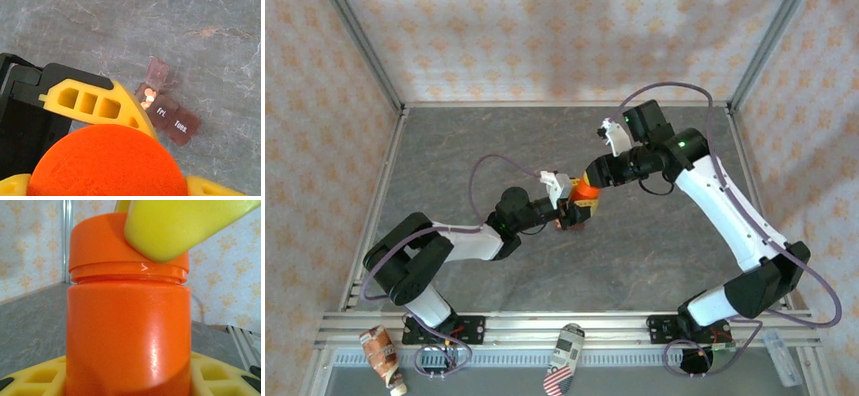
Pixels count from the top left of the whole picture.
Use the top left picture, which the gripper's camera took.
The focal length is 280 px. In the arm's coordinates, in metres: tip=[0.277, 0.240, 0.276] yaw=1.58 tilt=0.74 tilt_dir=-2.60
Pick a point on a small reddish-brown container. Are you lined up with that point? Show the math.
Small reddish-brown container: pixel (168, 111)
Spot straight below the gripper: (112, 191)
Offset right in the image ≈ -0.035 m, ignoring height (the point only appears right of the landing spot because of the viewpoint)
Offset up in the image ≈ 0.044 m
Image right, in the arm's axes = (cos(yaw), sin(yaw)) = (cos(1.58), sin(1.58)) = (-0.009, 1.000)
Image up, in the arm's axes = (-sin(yaw), cos(yaw)) = (-1.000, -0.009)
Move = offset right · image right + offset up · image up = -0.035 · (-0.009, 1.000) + 0.044 · (-1.000, -0.009) = (-0.044, -0.035) m
New position = tip + move = (0.277, 0.240) + (-0.044, -0.035) = (0.233, 0.205) m
Length of the move = √((-0.044)² + (-0.035)²) = 0.056 m
Lined up (within 0.02 m)? 0.056 ≥ 0.02, so no
